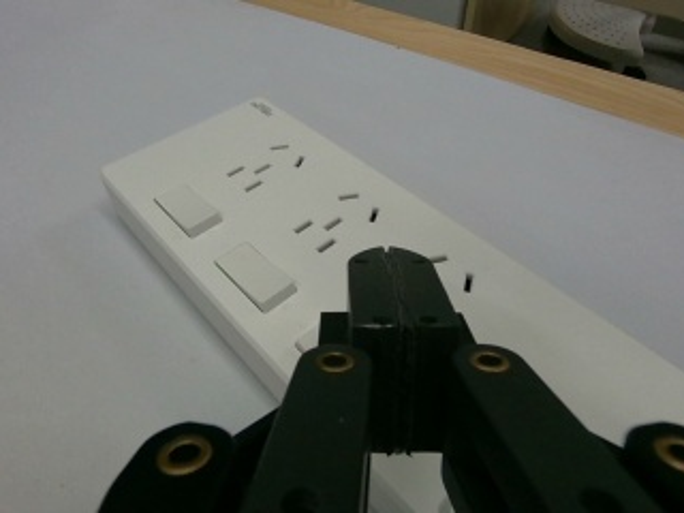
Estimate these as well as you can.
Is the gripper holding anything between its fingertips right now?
No, nothing is held

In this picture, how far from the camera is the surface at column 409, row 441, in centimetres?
about 7.9 centimetres

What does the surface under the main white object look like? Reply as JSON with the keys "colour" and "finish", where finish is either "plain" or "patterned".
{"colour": "white", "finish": "plain"}

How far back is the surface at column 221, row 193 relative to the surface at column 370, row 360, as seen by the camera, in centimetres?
about 11.1 centimetres

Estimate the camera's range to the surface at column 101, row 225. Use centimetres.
about 20.7 centimetres

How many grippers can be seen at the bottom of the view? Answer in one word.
One

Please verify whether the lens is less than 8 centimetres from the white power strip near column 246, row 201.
no

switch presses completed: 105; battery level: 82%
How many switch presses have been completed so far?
105 switch presses have been completed so far.

